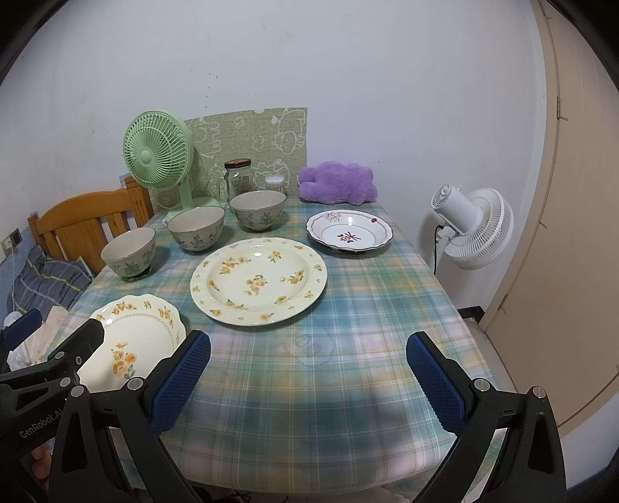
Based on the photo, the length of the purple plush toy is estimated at 21.3 cm.
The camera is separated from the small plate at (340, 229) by 51.7 cm.
